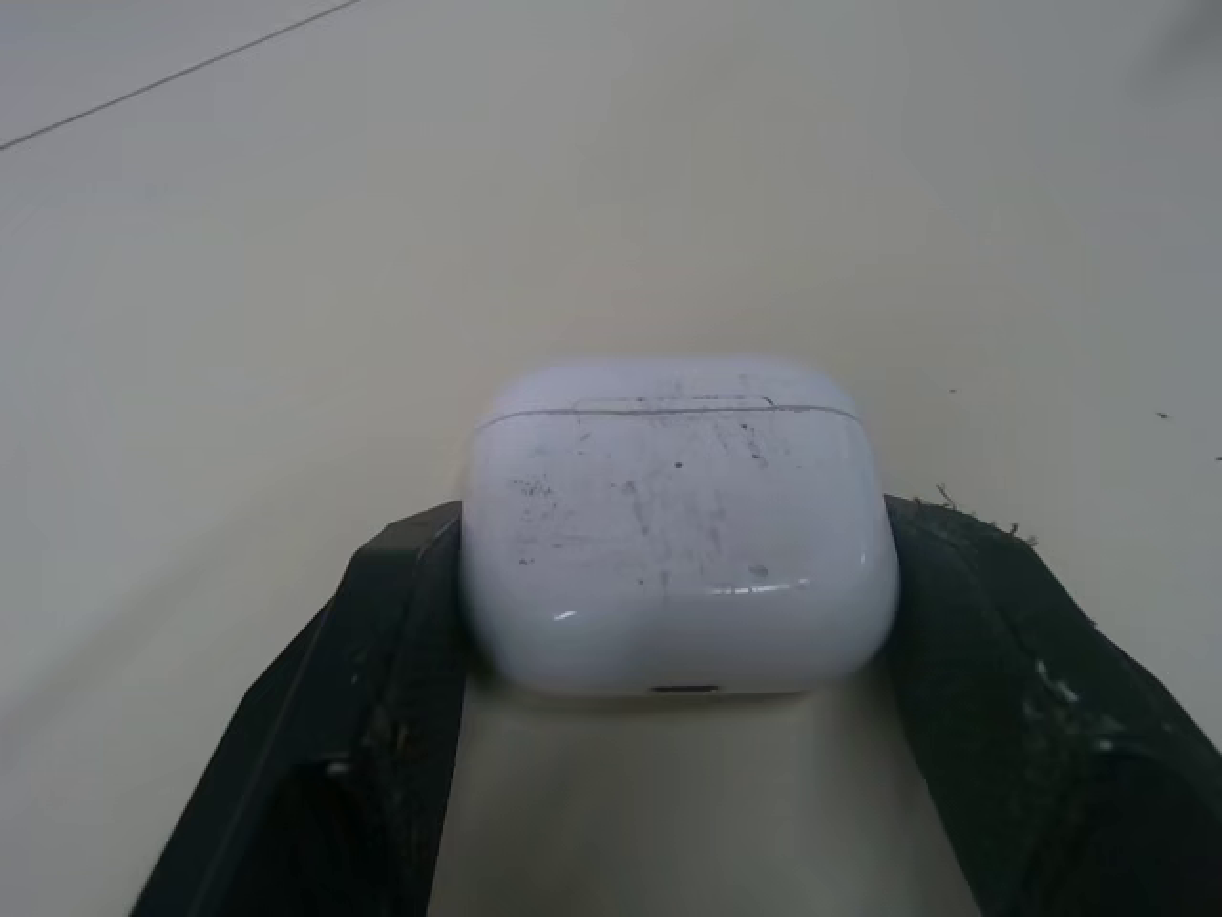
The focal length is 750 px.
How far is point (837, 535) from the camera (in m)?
0.08
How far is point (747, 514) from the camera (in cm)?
8.1
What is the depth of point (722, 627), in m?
0.08
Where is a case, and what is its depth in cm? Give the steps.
Location: (680, 547)
Opposite edges: (462, 532), (888, 522)
Span in pixels = √((888 − 462)² + (532 − 522)²) = 426 px
Real span ≈ 4.8 cm
Distance from the camera = focal length × real span ÷ span in pixels = 750 × 4.8 ÷ 426 = 8.5 cm
